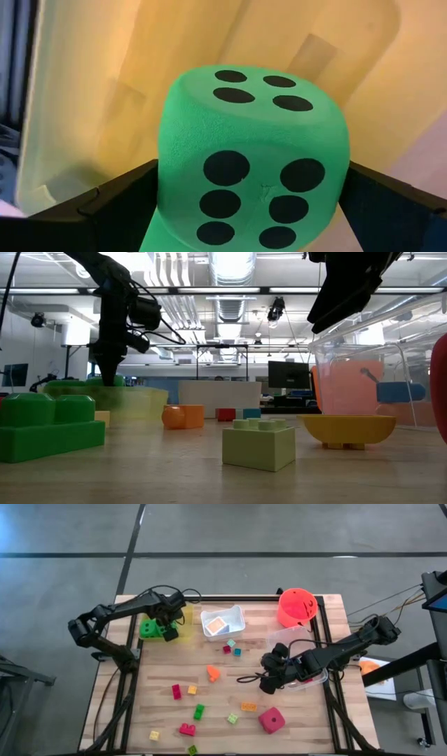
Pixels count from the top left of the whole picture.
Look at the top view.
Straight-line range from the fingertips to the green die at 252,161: 1.3 in.
